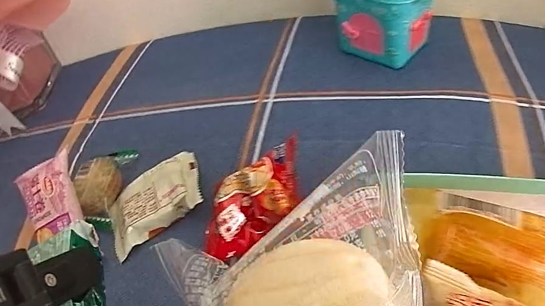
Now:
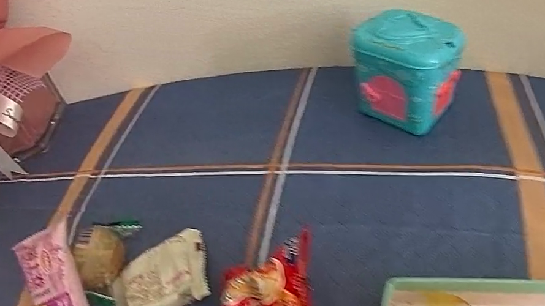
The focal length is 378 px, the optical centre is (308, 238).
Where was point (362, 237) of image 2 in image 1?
[345, 149]
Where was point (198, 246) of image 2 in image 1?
[192, 165]
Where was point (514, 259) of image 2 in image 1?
[489, 167]
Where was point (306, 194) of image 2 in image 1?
[292, 118]
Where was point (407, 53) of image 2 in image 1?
out of view
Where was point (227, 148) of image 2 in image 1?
[219, 85]
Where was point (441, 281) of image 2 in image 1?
[418, 175]
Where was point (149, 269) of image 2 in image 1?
[146, 187]
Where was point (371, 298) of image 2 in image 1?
hidden
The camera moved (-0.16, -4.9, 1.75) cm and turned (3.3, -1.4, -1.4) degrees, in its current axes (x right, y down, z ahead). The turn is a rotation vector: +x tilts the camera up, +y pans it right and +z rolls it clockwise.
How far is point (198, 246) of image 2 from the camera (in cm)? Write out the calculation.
Same point in image 1: (192, 165)
Lens distortion: too large to triangulate
Depth ≈ 27.0 cm
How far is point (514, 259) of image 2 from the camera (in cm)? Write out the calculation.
Same point in image 1: (489, 167)
Lens distortion: too large to triangulate
Depth ≈ 23.3 cm
